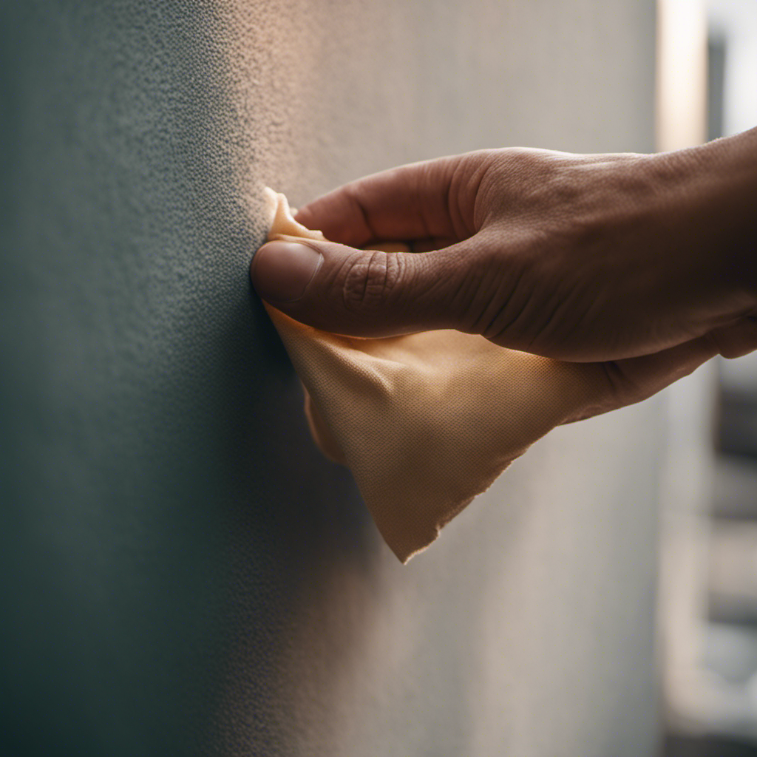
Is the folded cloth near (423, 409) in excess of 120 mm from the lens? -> yes
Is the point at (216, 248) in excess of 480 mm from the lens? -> no
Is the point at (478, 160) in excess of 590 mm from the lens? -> no
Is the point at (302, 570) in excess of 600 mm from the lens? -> no
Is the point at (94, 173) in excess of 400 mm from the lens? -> no
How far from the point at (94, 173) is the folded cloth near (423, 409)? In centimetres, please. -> It's about 10.9 cm.
